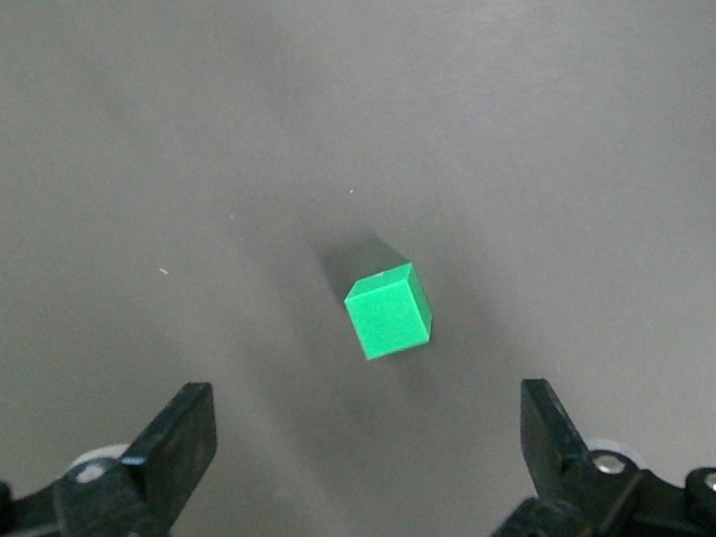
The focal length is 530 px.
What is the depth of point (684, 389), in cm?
29.4
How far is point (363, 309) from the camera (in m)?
0.270
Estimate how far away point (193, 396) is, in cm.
13.9
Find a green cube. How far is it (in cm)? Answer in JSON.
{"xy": [387, 306], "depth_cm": 26.9}
